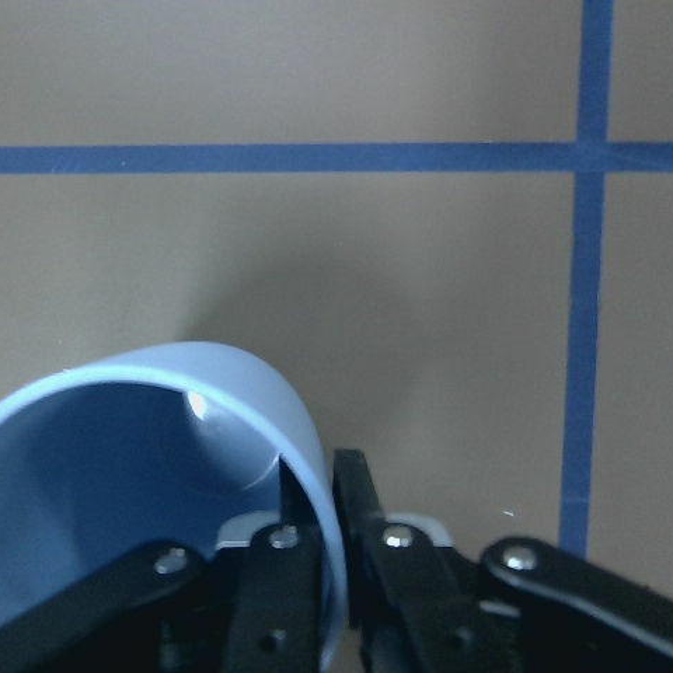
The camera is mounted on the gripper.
distance left right from fingers to the cup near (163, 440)? Reply in plain English.
Answer: The left/right displacement of the cup relative to the tool tip is 5.3 centimeters to the left.
Going 3 centimeters along the direction the fingers point: short of the cup still?
Answer: Yes.
